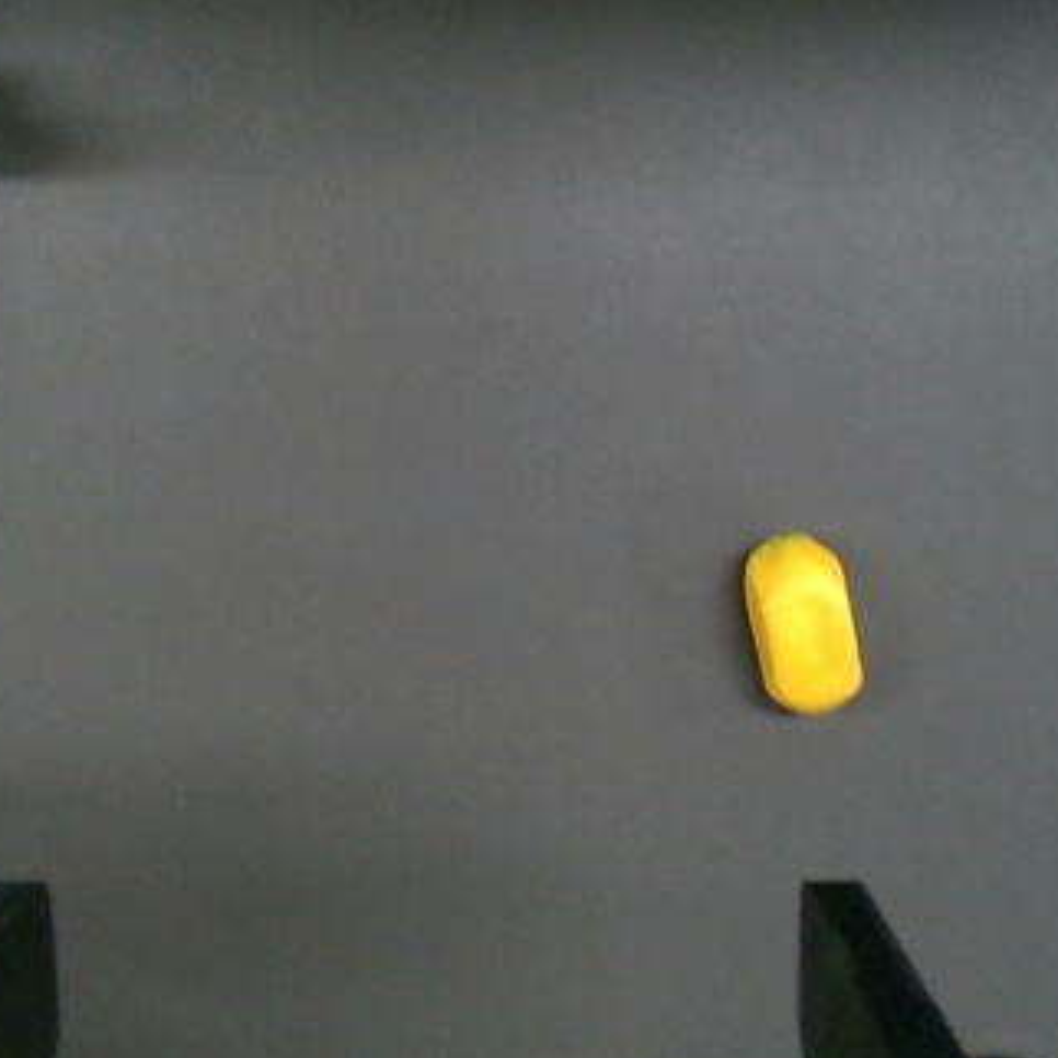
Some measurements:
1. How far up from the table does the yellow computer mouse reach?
About 0.049 m
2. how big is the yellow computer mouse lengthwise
About 0.081 m
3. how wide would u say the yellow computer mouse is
About 0.043 m
